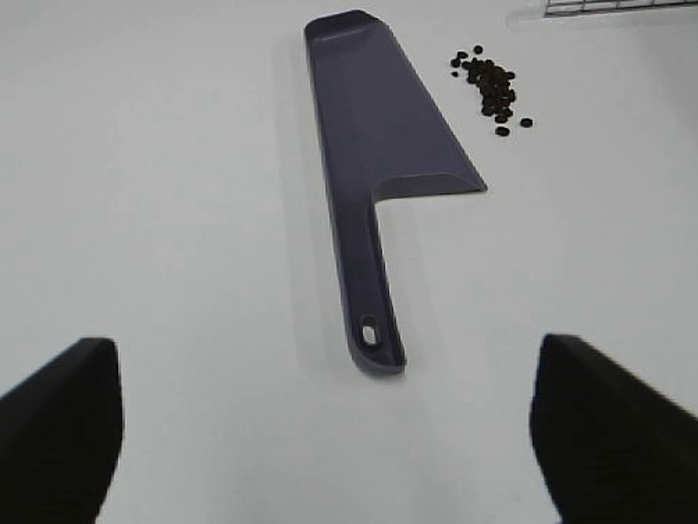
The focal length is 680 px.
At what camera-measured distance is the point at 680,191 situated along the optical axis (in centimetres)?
50.7

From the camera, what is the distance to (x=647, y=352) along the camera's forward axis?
0.426 meters

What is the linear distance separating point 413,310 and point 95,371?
1.106 feet

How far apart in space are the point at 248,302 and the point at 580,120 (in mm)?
307

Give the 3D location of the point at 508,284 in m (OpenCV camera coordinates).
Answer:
(0.103, 0.014, 0.450)

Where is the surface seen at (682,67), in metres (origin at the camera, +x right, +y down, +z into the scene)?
(0.288, -0.169, 0.596)

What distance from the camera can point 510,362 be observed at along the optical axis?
0.417 m

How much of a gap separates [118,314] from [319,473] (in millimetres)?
156

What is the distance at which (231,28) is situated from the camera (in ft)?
1.977

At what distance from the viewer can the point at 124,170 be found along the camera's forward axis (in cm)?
49.3

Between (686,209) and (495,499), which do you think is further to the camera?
(686,209)

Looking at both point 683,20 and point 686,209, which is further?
point 683,20

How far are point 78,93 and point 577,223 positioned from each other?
39.6 centimetres

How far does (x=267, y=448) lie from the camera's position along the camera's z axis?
1.241ft

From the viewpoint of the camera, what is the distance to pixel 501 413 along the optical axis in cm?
39.7

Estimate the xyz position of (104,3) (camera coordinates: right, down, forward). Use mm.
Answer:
(-226, -240, 616)

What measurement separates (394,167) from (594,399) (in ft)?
1.348

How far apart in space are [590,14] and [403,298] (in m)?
0.376

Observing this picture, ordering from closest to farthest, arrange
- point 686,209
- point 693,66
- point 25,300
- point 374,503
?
point 374,503, point 25,300, point 686,209, point 693,66

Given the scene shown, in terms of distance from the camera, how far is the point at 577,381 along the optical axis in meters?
0.107

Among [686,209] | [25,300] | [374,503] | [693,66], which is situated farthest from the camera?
[693,66]

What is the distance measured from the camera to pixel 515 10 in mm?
638

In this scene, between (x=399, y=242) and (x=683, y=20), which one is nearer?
(x=399, y=242)
